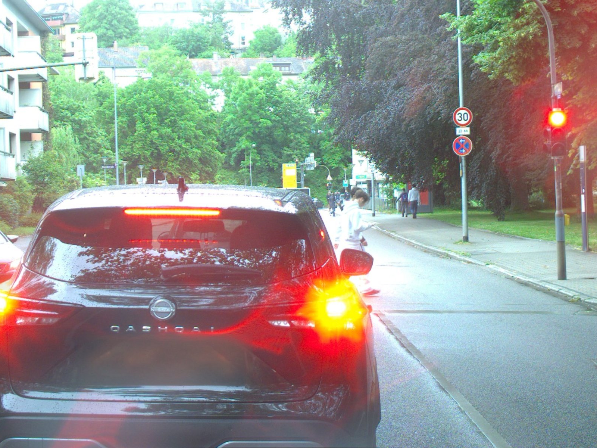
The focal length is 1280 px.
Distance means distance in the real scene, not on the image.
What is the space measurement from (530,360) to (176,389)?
7.88 metres

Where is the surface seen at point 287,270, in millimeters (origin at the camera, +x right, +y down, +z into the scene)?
(-46, 191, 5274)

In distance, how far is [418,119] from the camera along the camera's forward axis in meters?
51.0

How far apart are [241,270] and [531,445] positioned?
3.77 meters

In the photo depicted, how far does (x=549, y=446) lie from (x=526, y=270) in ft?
60.4

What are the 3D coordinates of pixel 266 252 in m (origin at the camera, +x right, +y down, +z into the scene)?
(-0.14, 0.12, 5.47)

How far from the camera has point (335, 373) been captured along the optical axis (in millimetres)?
5148

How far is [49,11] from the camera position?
225 feet

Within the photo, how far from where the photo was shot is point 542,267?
89.2 feet

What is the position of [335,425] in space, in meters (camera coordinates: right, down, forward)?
(0.15, 0.79, 5.09)

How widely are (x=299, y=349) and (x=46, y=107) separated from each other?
61946 millimetres

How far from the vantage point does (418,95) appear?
5408 centimetres

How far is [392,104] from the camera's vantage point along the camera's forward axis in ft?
187

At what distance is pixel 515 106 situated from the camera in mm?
54968

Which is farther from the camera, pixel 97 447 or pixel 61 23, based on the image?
pixel 61 23

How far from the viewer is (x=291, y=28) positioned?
6392cm

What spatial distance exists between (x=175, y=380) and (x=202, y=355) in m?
0.16

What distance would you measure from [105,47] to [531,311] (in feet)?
66.1

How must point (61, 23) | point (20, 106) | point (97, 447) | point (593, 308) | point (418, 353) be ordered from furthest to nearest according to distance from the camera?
point (61, 23), point (20, 106), point (593, 308), point (418, 353), point (97, 447)

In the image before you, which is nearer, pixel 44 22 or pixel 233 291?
pixel 233 291

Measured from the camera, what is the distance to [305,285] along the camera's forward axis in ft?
17.5

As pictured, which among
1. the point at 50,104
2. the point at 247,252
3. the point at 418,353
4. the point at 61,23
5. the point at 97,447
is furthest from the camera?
the point at 61,23

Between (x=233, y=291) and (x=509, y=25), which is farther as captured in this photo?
(x=509, y=25)
